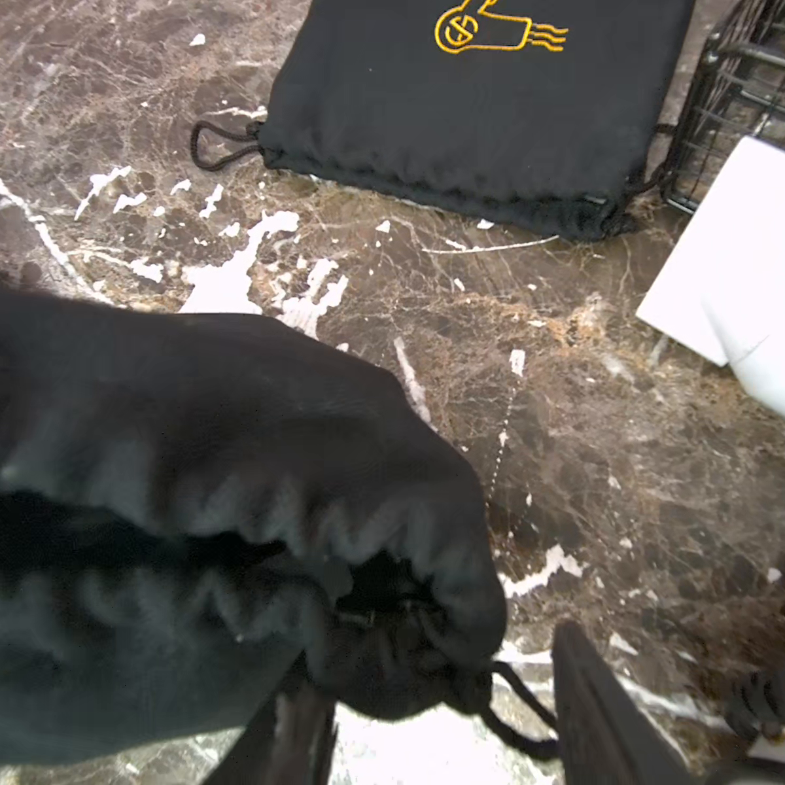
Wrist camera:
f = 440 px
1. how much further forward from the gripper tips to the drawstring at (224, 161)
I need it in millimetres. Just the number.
217
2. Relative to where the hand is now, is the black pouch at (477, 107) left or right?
right
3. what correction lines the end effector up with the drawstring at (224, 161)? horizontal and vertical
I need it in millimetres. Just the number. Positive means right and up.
[-129, 87]
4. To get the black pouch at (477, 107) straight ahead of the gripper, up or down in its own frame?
up
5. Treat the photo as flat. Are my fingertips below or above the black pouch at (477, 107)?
below
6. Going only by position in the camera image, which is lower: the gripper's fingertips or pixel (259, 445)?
the gripper's fingertips
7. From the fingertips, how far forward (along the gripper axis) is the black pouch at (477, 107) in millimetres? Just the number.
200
